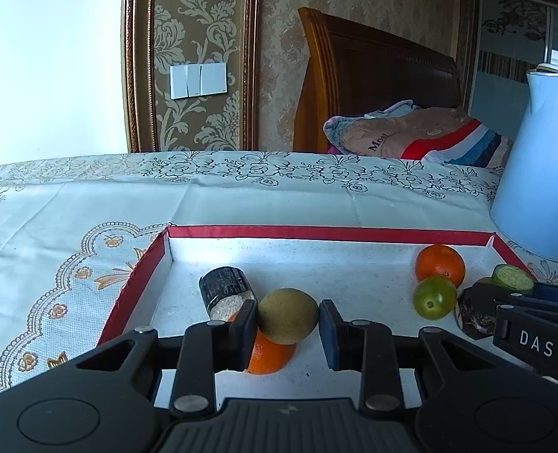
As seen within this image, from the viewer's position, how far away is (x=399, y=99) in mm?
1486

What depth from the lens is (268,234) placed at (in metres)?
0.27

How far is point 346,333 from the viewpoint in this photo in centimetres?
10.3

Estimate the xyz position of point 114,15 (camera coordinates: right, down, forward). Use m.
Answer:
(-0.393, -0.499, 0.581)

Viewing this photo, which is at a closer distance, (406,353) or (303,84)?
(406,353)

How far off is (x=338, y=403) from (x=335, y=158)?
1.690 ft

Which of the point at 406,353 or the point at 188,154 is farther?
the point at 188,154

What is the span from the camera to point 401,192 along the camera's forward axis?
432 mm

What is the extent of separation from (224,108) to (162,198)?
2.008 ft

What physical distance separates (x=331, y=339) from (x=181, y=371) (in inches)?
2.11

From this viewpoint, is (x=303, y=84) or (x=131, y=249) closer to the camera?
(x=131, y=249)

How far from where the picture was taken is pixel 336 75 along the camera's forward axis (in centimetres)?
108.4

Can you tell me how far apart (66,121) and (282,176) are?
0.59 meters

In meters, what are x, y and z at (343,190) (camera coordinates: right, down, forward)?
(0.085, -0.048, 0.427)

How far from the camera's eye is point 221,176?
1.480ft

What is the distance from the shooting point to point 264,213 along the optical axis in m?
0.36

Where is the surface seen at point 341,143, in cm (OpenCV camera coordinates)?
(20.9, -27.9, 106.3)

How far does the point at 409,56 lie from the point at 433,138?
0.72m

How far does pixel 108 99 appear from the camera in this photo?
0.68 m

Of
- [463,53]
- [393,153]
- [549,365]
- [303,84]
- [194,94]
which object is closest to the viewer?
[549,365]

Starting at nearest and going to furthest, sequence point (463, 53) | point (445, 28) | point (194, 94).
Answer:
point (194, 94), point (445, 28), point (463, 53)

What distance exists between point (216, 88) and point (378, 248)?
0.76 metres

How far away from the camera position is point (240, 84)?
91.6cm
